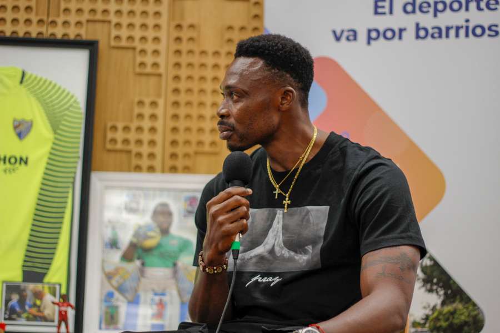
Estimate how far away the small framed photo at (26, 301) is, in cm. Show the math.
Endpoints: (1, 298), (59, 298)
True size ≈ 33.8 cm
Size in the image = 59 − 1 = 58 px
Focal length ≈ 590 px
Distance = focal length × true size ÷ size in the image = 590 × 33.8 ÷ 58 = 343.8 cm
